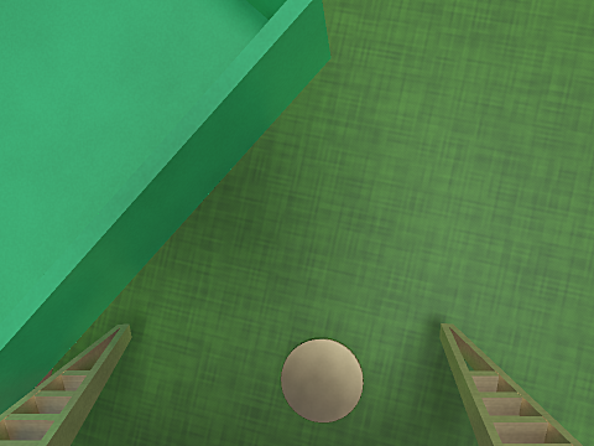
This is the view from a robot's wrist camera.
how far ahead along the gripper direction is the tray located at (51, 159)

32 millimetres

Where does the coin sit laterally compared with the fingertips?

right: 10 millimetres

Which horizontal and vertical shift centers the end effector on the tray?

left: 70 millimetres; up: 36 millimetres

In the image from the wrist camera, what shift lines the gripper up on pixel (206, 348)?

left: 23 millimetres; down: 13 millimetres

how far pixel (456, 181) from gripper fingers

61 millimetres

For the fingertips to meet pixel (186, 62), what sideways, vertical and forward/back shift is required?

left: 30 millimetres; up: 62 millimetres; forward: 41 millimetres

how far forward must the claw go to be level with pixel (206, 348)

9 millimetres

